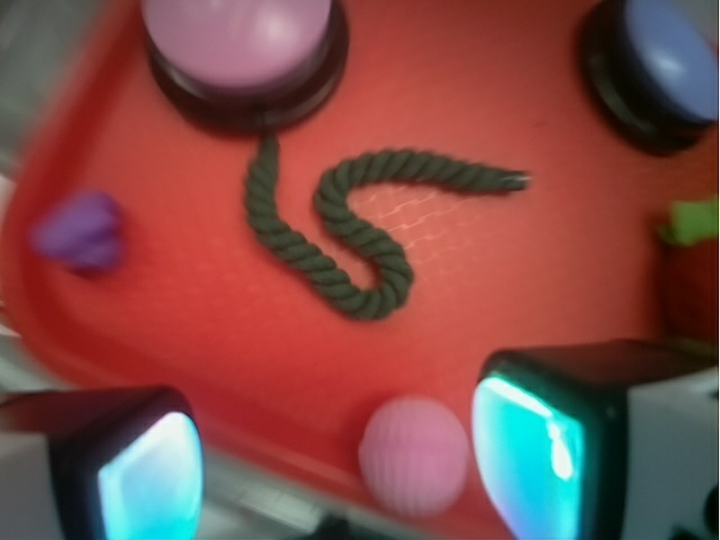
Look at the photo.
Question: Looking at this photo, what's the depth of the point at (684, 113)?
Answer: That's 14.8 cm.

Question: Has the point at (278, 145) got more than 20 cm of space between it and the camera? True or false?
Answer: false

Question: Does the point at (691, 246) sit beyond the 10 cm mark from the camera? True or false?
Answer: true

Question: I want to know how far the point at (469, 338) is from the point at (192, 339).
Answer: That's roughly 12.0 cm.

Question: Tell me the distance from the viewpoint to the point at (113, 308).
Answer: Roughly 15.3 cm from the viewpoint.

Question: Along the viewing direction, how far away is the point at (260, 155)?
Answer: Estimated at 15.7 cm.

